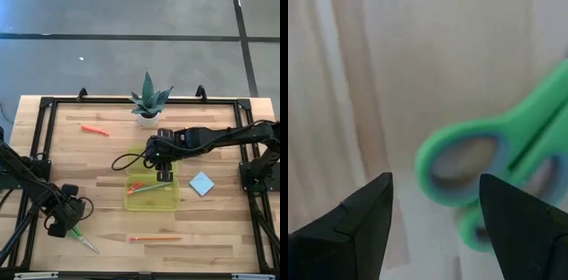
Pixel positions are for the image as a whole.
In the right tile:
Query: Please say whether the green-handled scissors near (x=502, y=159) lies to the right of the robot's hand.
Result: yes
